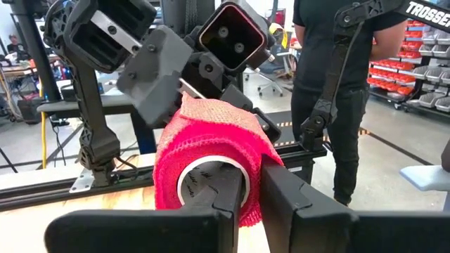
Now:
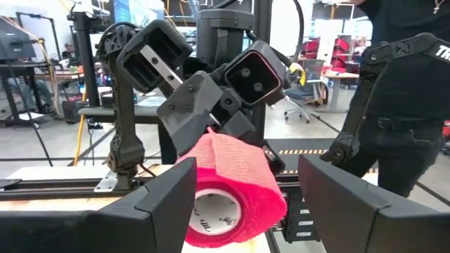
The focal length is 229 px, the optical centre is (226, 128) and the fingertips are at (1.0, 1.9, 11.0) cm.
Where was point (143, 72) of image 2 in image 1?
[102, 48]
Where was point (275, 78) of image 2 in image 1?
[258, 34]
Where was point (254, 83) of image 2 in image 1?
[234, 44]
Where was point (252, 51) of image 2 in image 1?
[228, 4]
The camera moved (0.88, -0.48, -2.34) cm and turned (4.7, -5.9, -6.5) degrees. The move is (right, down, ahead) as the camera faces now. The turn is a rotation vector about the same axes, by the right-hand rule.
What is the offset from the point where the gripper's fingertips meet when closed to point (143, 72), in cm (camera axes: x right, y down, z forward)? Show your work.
Same point in image 1: (102, 48)
Lens distortion: small, but the point shifts too little to triangulate reliably
Estimated depth ~ 20.7 cm
Right of the camera = (x - centre x) * depth / focal length = (143 - 226) * 20.7 / 229 = -7.5 cm
Down from the camera = (y - centre y) * depth / focal length = (72 - 128) * 20.7 / 229 = -5.1 cm
From the fingertips = (right, down, depth) - fingertips = (-7.5, -5.1, 20.7) - (1.0, 1.9, 11.0) = (-8.5, -7.0, 9.7) cm
Between the fingers? no
